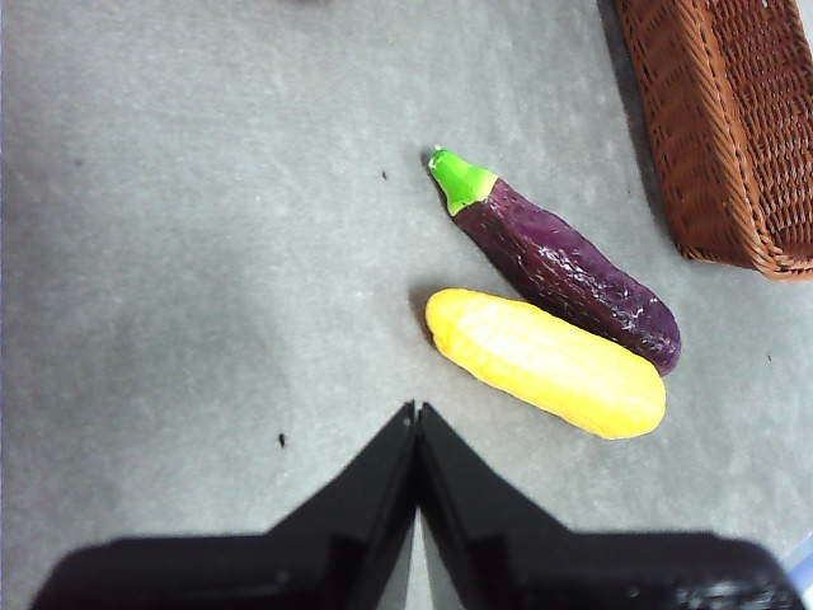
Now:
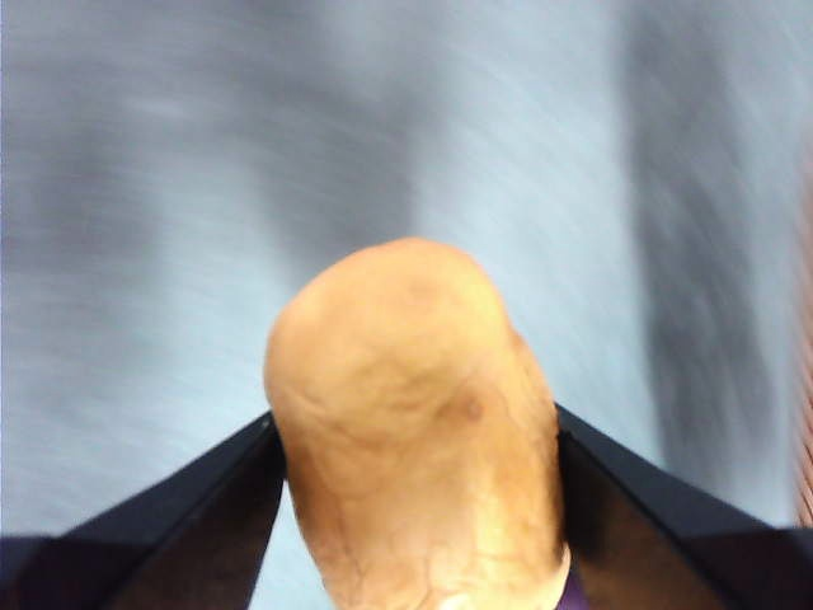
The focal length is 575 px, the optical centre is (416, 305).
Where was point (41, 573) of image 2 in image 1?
on the gripper
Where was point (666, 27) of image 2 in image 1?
out of view
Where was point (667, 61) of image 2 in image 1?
out of view
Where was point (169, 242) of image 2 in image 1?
out of view
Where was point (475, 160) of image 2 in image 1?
out of view
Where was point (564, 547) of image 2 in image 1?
on the gripper
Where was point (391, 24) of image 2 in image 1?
out of view
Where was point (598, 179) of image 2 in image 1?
out of view
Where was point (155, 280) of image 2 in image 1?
out of view
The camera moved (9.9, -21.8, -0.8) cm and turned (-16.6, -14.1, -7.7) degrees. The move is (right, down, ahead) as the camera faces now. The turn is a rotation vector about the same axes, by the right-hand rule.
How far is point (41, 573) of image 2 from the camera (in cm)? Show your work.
Same point in image 1: it moves with the camera, so can't triangulate
Depth ≈ 5.6 cm
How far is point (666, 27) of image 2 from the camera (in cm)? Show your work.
Same point in image 1: out of view, so can't triangulate
Depth ≈ 27.2 cm
